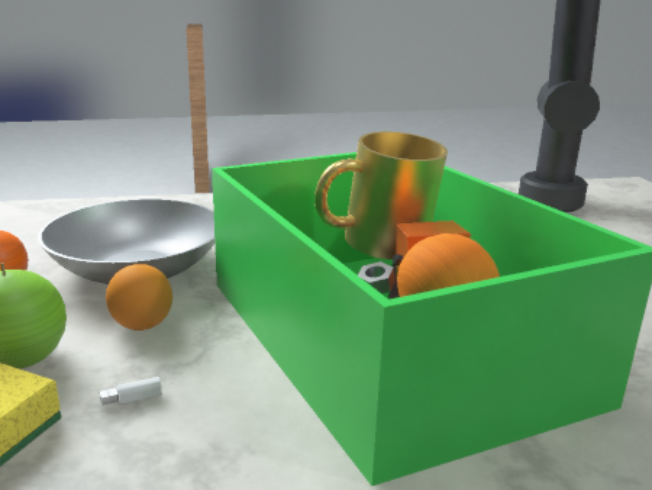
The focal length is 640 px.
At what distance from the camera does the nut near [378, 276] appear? 21.1 inches
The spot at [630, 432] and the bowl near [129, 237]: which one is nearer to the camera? The spot at [630, 432]
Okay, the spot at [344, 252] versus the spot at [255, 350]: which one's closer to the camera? The spot at [255, 350]
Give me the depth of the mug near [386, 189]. 20.5 inches
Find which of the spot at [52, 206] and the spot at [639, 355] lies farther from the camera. The spot at [52, 206]
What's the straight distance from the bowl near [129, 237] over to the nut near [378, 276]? 12.7 inches
